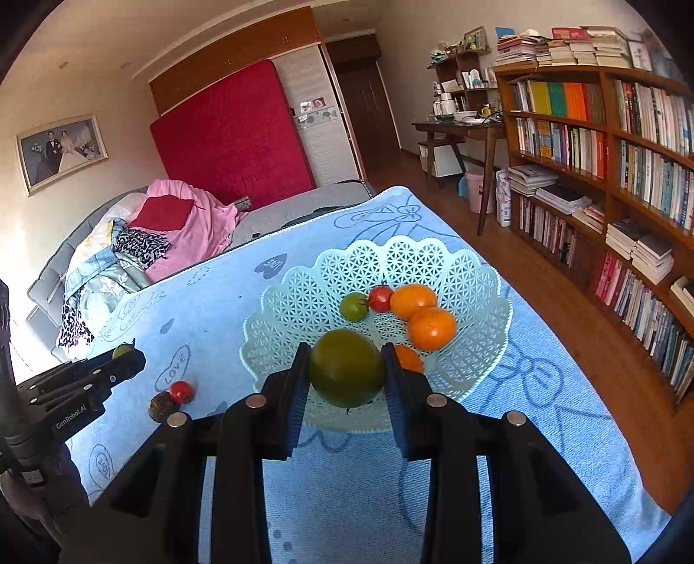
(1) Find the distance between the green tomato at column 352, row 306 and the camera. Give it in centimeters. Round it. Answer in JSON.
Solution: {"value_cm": 26}
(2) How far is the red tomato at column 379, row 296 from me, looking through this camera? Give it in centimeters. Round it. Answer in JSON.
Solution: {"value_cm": 26}
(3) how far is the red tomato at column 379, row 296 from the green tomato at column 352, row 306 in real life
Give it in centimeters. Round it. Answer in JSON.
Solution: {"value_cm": 3}
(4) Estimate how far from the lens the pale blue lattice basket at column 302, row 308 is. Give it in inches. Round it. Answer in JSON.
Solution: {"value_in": 11}
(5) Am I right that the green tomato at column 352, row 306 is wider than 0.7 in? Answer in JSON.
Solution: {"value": true}
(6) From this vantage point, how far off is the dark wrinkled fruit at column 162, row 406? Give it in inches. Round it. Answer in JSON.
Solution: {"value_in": 9}
